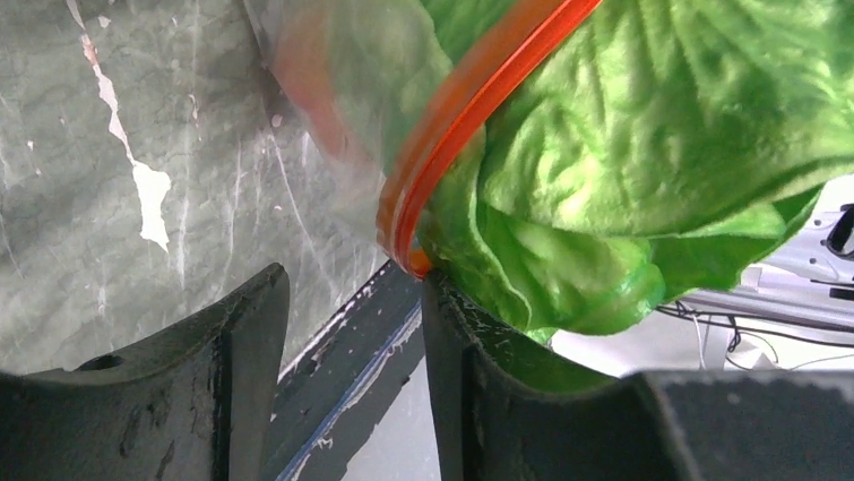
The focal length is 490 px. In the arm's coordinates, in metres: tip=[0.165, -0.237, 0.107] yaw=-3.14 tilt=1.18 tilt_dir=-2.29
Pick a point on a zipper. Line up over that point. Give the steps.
Zipper: at (483, 89)
Spot straight below the gripper: (151, 239)
Error right in the picture ≈ -0.011 m, ignoring height (the point only appears right of the landing spot because of the viewpoint)
Error up in the picture ≈ 0.050 m
Picture right, in the arm's axes = (cos(yaw), sin(yaw)) = (cos(-3.14), sin(-3.14)) = (-1.000, -0.002)
Picture up, in the arm's axes = (-sin(yaw), cos(yaw)) = (0.002, -1.000)
Move = error right × picture right + error up × picture up = -0.011 × (-1.000, -0.002) + 0.050 × (0.002, -1.000) = (0.011, -0.050) m
Target = tip + move = (0.165, -0.237) + (0.011, -0.050) = (0.176, -0.287) m
Distance to move = √(0.011² + (-0.050)²) = 0.051 m
Lined up already (within 0.02 m)? 0.051 ≥ 0.02, so no
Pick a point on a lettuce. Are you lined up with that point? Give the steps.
Lettuce: at (630, 145)
Spot straight below the gripper: (151, 239)
Error right in the picture ≈ 0.004 m
Error up in the picture ≈ 0.038 m
Picture right, in the arm's axes = (cos(yaw), sin(yaw)) = (cos(-3.14), sin(-3.14)) = (-1.000, -0.002)
Picture up, in the arm's axes = (-sin(yaw), cos(yaw)) = (0.002, -1.000)
Move = error right × picture right + error up × picture up = 0.004 × (-1.000, -0.002) + 0.038 × (0.002, -1.000) = (-0.004, -0.038) m
Target = tip + move = (0.165, -0.237) + (-0.004, -0.038) = (0.161, -0.275) m
Distance to move = √((-0.004)² + (-0.038)²) = 0.038 m
Lined up (within 0.02 m)? 0.038 ≥ 0.02, so no
